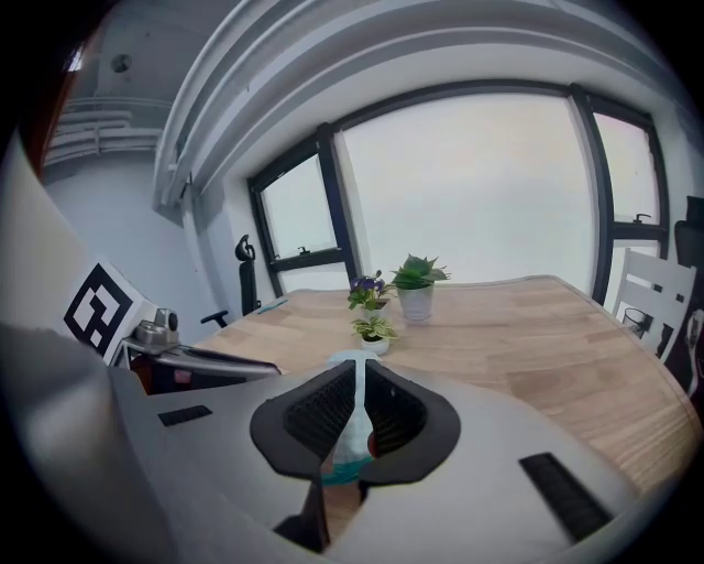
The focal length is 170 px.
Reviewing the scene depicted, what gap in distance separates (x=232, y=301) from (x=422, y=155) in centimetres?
221.5

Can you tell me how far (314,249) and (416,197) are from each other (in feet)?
2.794

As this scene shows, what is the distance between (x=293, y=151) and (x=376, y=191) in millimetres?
753

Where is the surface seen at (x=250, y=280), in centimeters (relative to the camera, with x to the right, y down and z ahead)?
(-74.7, -0.5, 100.8)

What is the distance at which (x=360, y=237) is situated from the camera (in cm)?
111.9

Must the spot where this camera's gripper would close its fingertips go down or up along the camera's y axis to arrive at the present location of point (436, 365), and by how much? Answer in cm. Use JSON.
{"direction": "down", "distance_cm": 10.5}

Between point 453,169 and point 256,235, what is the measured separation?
167.0cm

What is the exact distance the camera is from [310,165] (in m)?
1.052

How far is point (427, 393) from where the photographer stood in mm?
62

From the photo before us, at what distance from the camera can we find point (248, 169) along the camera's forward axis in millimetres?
1114

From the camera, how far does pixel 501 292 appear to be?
45.1 centimetres

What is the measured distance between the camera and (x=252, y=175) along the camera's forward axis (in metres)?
1.249

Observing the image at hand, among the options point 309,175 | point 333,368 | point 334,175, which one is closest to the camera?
point 333,368

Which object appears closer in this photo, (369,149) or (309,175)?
(369,149)

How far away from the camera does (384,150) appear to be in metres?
0.864

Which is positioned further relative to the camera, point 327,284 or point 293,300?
point 327,284

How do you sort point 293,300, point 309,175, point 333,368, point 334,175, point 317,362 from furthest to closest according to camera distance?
point 309,175 → point 334,175 → point 293,300 → point 317,362 → point 333,368

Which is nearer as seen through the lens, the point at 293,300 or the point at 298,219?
the point at 293,300

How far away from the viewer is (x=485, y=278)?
0.859m

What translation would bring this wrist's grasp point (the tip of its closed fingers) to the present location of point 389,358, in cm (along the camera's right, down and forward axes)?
(6.9, 10.9, 21.9)

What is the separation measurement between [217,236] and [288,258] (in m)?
0.869

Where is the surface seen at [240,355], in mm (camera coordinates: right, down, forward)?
(-369, 228, 421)

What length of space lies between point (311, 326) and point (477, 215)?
3.285 feet

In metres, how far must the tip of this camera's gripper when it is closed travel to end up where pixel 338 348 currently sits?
0.311

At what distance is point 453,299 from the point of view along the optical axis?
0.500 m

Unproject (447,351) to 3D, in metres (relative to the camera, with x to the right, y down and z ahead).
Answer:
(0.177, 0.144, 0.300)

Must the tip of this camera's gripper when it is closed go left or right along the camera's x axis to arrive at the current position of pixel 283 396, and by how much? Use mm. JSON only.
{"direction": "left", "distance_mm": 25}
